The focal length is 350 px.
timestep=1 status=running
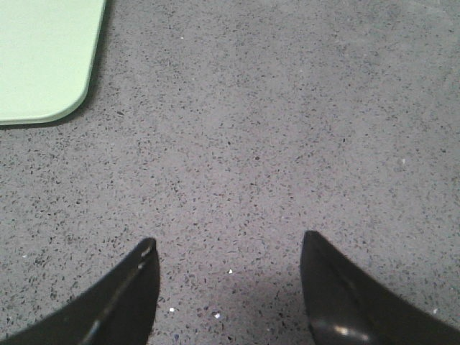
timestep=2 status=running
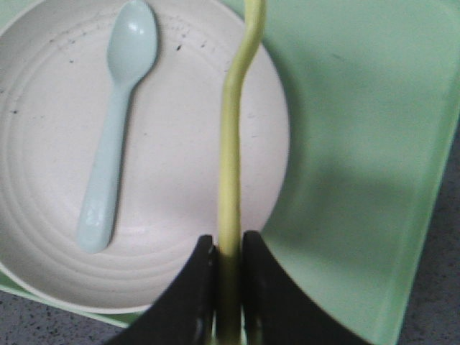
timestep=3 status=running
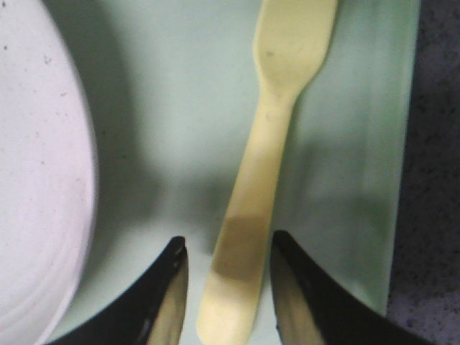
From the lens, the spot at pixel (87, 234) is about 119 mm away.
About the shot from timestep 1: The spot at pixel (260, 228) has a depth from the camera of 247 mm.
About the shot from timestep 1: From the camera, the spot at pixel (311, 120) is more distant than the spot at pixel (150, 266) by 204 mm.
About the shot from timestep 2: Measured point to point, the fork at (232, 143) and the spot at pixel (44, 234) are 168 mm apart.
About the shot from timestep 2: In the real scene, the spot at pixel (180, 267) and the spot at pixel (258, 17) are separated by 153 mm, point to point.
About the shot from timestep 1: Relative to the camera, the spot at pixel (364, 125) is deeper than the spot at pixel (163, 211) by 44 mm.
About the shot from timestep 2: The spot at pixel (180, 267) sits 214 mm from the camera.
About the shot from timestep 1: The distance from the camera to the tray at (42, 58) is 344 mm.
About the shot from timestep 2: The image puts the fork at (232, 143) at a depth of 110 mm.
